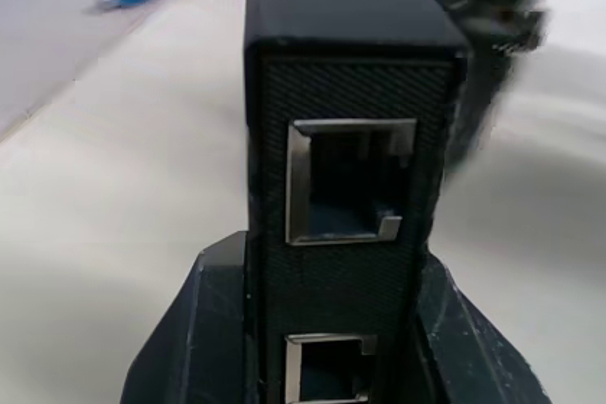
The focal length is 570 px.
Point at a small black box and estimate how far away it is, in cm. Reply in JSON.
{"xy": [354, 56], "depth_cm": 5.7}
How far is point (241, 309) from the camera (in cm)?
7.3
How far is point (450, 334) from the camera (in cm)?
6.9
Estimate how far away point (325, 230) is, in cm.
6.5
